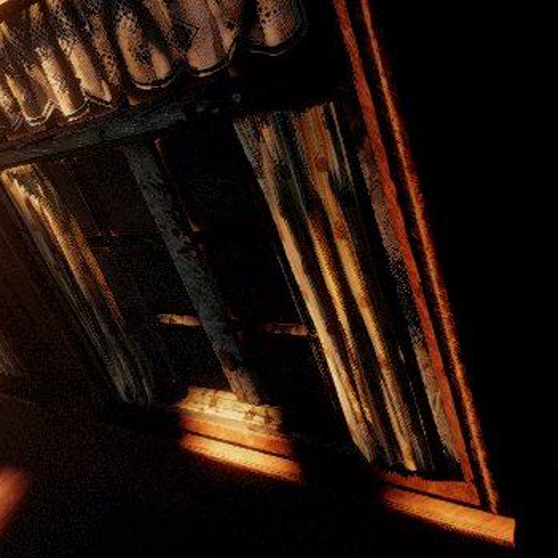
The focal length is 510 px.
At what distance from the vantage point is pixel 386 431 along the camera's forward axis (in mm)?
1514

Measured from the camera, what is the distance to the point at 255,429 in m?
1.83

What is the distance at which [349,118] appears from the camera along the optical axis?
38.9 inches

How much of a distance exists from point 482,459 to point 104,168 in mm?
13121

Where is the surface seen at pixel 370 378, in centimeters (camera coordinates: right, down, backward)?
(23, 25, -143)

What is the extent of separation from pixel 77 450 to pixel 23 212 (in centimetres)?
161

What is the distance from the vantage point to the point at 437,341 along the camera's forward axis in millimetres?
1196

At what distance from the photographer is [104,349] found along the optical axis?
201 cm

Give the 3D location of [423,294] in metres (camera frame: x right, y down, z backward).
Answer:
(0.30, 0.02, -1.14)

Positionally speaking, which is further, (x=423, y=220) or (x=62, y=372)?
(x=62, y=372)

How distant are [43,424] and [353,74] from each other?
270cm

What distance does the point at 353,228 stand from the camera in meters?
1.15

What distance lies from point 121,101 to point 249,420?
1.15 meters

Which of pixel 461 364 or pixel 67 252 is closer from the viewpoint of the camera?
pixel 461 364

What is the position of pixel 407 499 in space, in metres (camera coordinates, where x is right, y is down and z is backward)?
(0.34, 0.58, -1.56)

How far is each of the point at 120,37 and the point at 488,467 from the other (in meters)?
1.34

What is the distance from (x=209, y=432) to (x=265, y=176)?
3.63 feet

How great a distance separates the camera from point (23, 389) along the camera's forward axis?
8.45 ft

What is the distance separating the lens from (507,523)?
4.72 ft

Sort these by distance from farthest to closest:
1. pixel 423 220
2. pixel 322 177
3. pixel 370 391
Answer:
pixel 370 391 → pixel 322 177 → pixel 423 220

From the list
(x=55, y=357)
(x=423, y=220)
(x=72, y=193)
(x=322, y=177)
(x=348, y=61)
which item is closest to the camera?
(x=348, y=61)

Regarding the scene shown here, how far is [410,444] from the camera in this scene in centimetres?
149
